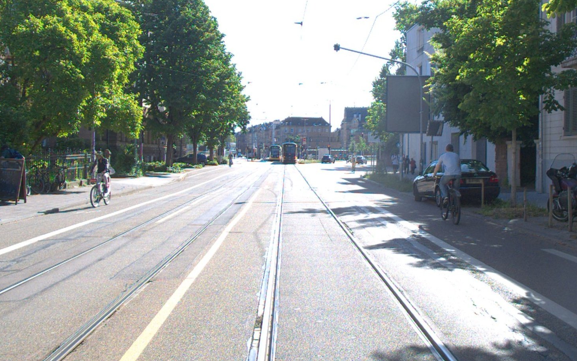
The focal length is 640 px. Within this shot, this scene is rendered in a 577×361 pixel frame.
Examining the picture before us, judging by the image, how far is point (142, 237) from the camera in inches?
476

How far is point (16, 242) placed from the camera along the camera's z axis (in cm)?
1183

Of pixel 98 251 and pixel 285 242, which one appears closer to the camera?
pixel 98 251

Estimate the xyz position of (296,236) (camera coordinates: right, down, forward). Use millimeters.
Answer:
(143, 1001, 12177)

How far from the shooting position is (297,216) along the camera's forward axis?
624 inches

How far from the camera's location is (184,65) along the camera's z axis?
52356 millimetres

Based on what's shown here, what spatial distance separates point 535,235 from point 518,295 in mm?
6112

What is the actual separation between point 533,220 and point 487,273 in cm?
733

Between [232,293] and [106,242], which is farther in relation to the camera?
[106,242]

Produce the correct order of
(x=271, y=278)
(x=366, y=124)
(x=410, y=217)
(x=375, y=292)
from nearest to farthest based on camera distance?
(x=375, y=292) → (x=271, y=278) → (x=410, y=217) → (x=366, y=124)

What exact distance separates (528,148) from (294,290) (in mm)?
25779

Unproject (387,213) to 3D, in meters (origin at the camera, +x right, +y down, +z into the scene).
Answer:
(2.57, 0.81, 16.57)

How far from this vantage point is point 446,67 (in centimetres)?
2904

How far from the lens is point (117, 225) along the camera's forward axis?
45.9 feet

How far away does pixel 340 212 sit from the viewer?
17147mm

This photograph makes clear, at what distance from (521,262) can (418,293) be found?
2.77 m

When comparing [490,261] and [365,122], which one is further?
[365,122]

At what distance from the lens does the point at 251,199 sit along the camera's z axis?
21553 mm

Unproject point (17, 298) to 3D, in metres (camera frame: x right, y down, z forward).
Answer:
(-2.86, 1.19, 6.90)

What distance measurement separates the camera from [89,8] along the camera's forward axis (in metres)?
28.0

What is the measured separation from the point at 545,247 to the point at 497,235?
4.94 feet

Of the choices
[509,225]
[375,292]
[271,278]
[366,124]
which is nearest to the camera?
[375,292]

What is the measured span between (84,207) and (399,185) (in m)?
16.0
